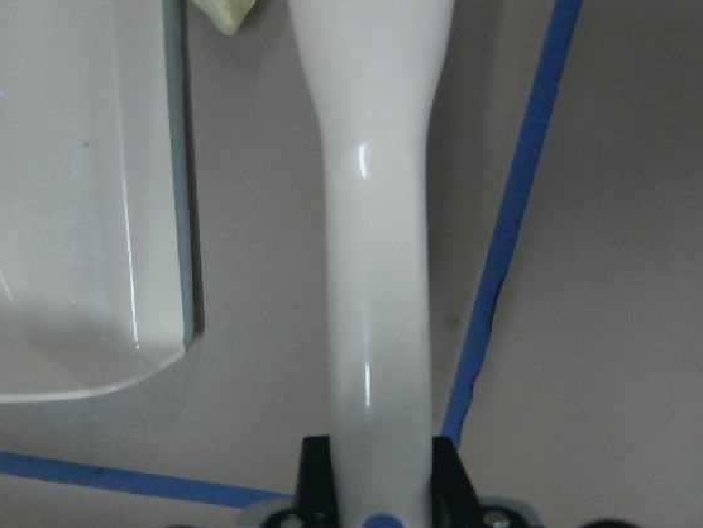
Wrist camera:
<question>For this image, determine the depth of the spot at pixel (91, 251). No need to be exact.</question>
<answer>22cm</answer>
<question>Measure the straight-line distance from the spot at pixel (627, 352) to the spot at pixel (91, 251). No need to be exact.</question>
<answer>22cm</answer>
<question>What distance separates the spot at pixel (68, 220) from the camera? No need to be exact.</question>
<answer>22cm</answer>
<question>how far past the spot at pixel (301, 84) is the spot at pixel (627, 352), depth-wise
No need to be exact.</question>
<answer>3cm</answer>
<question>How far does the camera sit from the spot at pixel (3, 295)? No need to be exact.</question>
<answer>22cm</answer>
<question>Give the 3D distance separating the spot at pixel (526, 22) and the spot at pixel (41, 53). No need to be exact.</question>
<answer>17cm</answer>
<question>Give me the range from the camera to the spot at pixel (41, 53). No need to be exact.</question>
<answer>20cm</answer>
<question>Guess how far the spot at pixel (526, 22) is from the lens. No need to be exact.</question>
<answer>21cm</answer>
